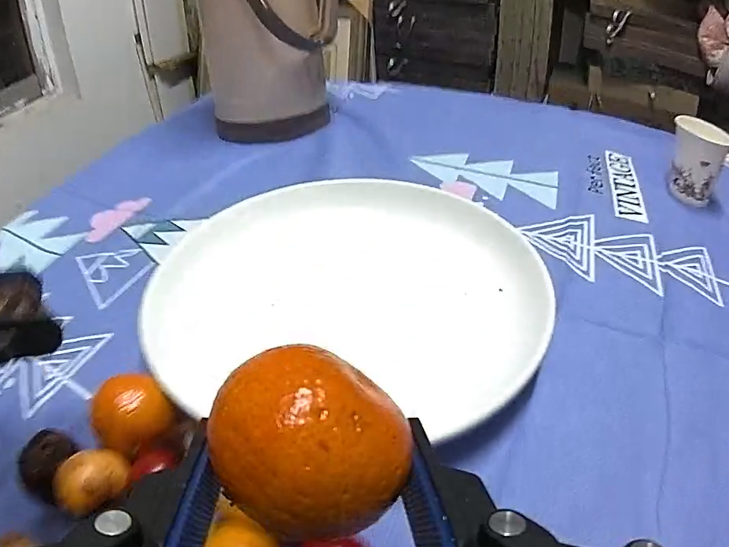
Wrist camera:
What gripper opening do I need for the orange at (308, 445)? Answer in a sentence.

A grasp on the orange at (308, 445) requires a jaw opening of about 4.7 cm.

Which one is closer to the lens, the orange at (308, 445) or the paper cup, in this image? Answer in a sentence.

Checking the orange at (308, 445) against the paper cup, the one with less depth is the orange.

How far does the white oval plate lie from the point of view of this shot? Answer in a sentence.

The image puts the white oval plate at a depth of 32.8 cm.

